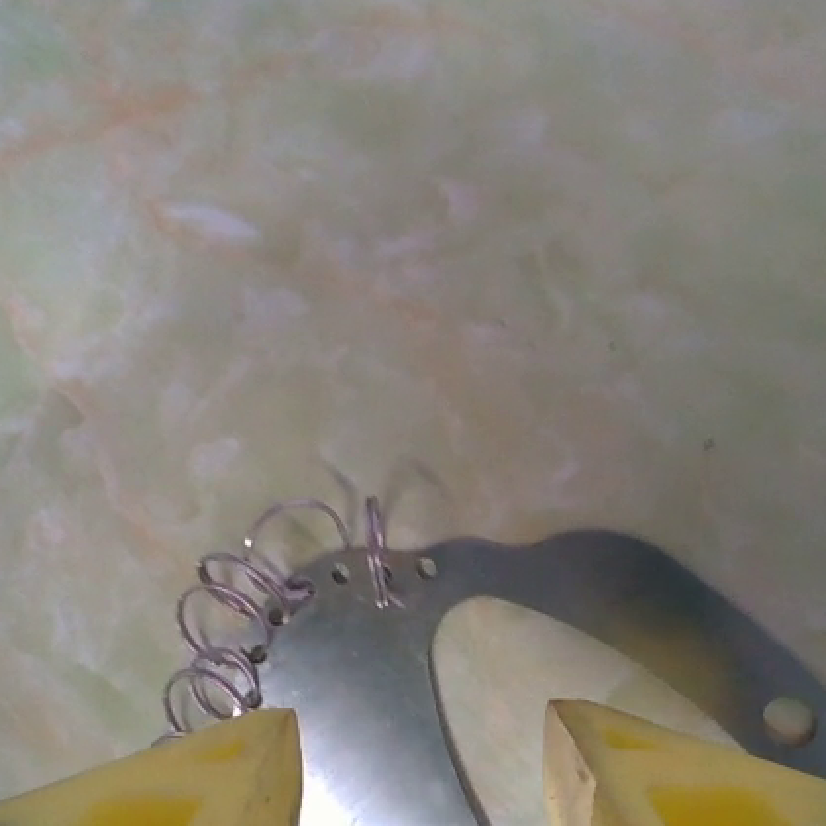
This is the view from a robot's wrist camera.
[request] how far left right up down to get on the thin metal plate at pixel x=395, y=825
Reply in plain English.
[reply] Needs 0.2in left and 2.7in down to point at the thin metal plate.
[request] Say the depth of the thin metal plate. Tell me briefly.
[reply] 6.3in from the camera.
